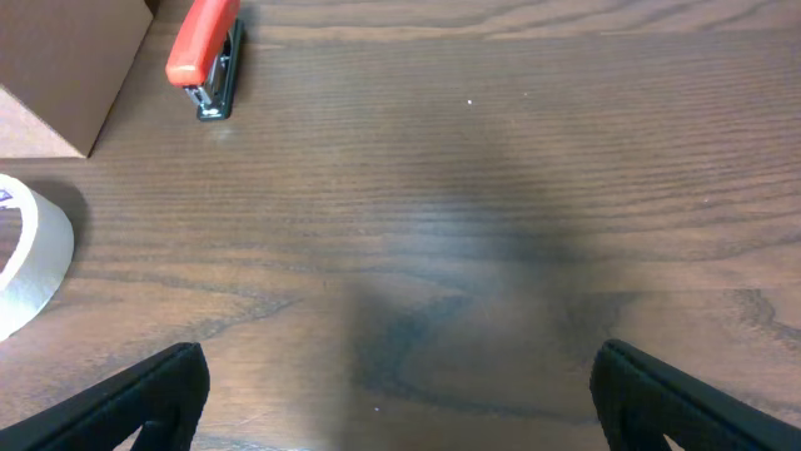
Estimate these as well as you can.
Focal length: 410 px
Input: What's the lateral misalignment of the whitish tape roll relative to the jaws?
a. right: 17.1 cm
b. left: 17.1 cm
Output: b. left: 17.1 cm
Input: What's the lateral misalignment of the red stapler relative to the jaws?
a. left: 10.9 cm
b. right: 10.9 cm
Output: a. left: 10.9 cm
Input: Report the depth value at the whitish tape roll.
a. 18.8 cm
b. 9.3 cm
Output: a. 18.8 cm
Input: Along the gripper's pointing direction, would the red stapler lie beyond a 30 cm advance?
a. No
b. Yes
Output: a. No
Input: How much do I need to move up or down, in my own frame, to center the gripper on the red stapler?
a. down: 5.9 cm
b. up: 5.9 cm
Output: b. up: 5.9 cm
